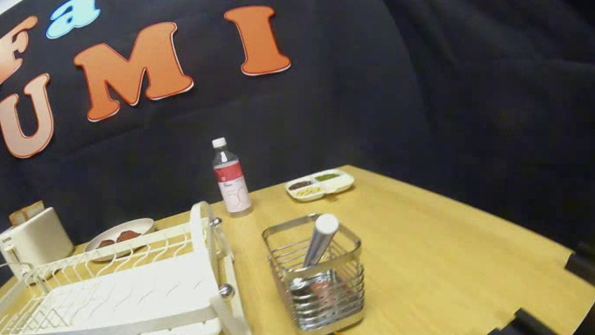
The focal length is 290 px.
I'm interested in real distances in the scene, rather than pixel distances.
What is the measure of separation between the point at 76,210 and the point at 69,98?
17.48 inches

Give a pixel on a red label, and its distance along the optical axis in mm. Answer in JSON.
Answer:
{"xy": [232, 174], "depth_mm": 593}

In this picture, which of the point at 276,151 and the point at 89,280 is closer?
the point at 89,280

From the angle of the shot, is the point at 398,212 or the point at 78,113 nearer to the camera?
the point at 398,212

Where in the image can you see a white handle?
(320, 239)

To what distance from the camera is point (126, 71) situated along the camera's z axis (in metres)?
0.720

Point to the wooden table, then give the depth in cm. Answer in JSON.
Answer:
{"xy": [442, 274], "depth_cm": 29.0}

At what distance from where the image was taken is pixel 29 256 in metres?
0.424

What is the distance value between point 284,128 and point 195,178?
1.027 ft

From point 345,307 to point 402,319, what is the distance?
71mm

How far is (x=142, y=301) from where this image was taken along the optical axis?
1.040 ft

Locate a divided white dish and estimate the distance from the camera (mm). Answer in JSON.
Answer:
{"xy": [320, 184], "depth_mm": 645}

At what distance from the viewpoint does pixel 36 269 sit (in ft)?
1.116

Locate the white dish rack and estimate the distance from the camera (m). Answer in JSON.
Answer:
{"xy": [119, 296], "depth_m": 0.335}

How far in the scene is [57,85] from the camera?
2.177 feet

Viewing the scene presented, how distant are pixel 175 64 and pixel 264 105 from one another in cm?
30.5

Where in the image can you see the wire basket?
[316,278]

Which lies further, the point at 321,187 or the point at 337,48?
the point at 337,48

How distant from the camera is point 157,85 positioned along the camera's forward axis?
0.749 m

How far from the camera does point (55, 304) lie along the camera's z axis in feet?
1.023

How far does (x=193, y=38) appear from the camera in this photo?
0.749 metres

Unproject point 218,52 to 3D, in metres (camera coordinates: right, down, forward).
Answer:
(-0.212, -0.405, 0.773)

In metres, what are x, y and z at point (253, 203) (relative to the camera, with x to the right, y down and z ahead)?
(-0.106, 0.100, 0.681)
